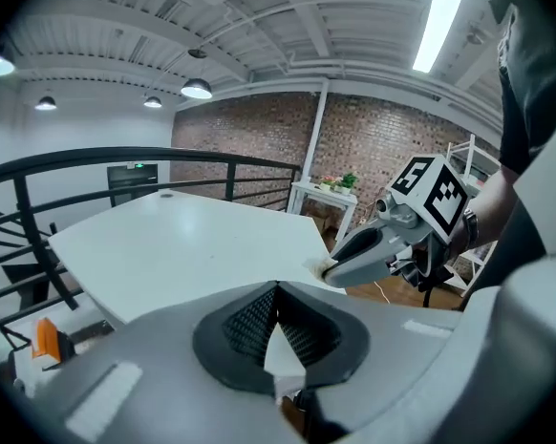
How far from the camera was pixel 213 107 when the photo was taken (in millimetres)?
3049

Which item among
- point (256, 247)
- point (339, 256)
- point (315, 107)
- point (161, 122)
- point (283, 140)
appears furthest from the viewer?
point (161, 122)

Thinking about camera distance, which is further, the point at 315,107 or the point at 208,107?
the point at 208,107

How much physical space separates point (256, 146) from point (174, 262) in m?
3.025

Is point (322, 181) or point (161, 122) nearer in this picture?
point (322, 181)

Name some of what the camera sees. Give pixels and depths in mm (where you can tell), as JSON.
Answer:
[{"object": "brick wall", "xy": [382, 146], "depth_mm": 1760}, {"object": "black railing", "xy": [116, 160]}]

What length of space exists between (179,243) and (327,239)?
7.015 ft

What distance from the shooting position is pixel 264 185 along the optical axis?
9.799 ft

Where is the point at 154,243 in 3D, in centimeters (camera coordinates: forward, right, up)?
(29.9, -31.1, -5.7)

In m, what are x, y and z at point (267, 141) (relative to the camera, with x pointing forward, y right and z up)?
(2.633, -0.203, 1.600)

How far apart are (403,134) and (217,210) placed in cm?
268.3

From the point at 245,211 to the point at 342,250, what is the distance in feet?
1.592

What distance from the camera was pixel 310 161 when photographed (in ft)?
7.384

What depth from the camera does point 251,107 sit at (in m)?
2.568

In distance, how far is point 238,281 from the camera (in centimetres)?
27.3

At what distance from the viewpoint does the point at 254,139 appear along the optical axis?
2760 mm

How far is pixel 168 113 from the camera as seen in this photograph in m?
3.516

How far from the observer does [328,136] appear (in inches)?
82.30
